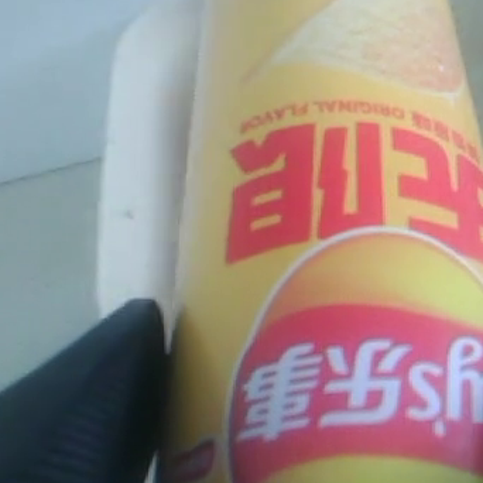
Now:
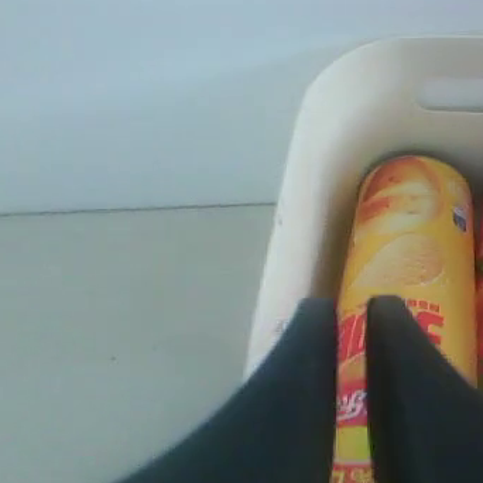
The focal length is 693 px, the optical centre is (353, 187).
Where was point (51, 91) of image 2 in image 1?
out of view
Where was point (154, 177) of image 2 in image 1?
[44, 136]
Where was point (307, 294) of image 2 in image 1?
[154, 187]
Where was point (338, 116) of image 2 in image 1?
[153, 56]
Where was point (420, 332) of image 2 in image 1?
on the gripper
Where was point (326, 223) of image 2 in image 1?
[168, 138]
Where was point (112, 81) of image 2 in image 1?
out of view
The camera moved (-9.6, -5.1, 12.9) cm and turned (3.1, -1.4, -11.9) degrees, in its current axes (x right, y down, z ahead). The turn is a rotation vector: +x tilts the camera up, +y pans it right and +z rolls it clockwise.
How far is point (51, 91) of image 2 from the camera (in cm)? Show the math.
Match in image 1: out of view, so can't triangulate
Estimated depth ≈ 35.7 cm
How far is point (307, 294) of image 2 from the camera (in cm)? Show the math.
Match in image 1: (154, 187)
Lens distortion: small
Corrected for the turn = (154, 187) rotated by (-3.1, 1.4, 11.9) degrees = (172, 185)
Parallax in x = 172 − 307 = -135 px
Pixels from centre = 172 − 353 = -181 px
Depth = (focal length × move right − pixels from centre × move ahead) / parallax = (693 × (-9.6) − (-181) × 12.9) / (-135) = (-6652.8 − (-2334.9)) / (-135) = -4317.9 / (-135) = 32.0 cm
